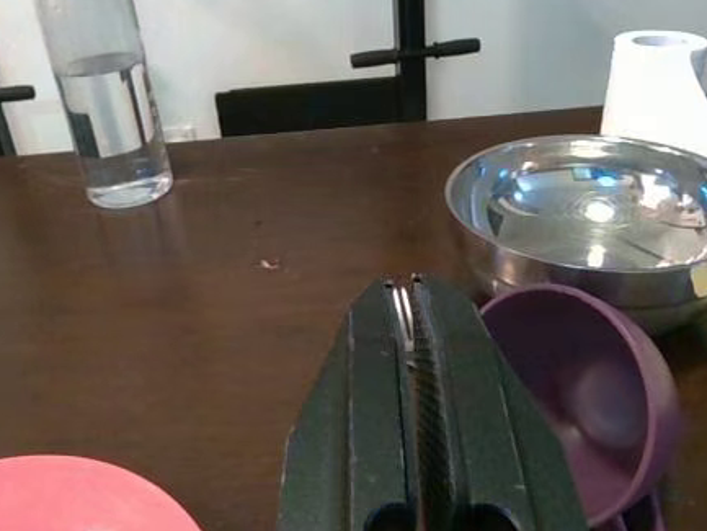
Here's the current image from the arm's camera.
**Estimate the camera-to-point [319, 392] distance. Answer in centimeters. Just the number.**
8.0

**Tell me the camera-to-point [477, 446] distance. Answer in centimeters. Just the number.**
7.2

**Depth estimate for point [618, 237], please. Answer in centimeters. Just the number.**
40.4

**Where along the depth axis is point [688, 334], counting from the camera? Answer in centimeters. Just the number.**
37.2

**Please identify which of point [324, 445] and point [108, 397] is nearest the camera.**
point [324, 445]

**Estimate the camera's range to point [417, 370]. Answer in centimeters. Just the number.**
8.8

